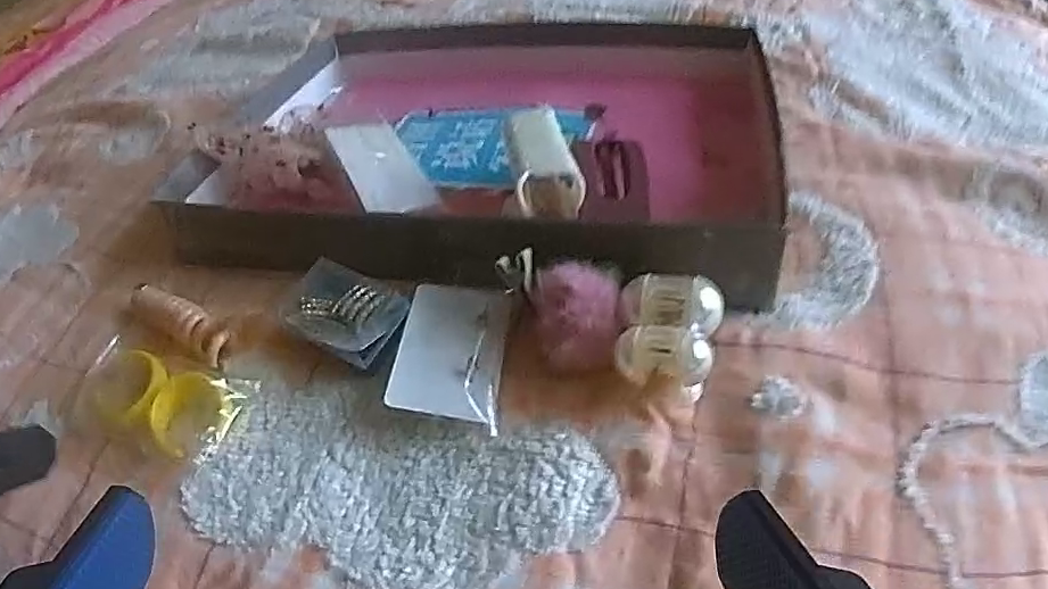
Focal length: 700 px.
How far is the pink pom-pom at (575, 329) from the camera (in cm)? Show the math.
Physical span: about 4.0 cm
Edges: (572, 261), (577, 373)
Span in pixels = sqrt((577 - 572)^2 + (373 - 261)^2) = 112 px
Depth = focal length * physical span / span in pixels = 700 * 4.0 / 112 = 25.0 cm
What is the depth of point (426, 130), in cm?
41.3
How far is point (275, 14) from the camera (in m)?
0.677
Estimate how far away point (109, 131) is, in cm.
52.4
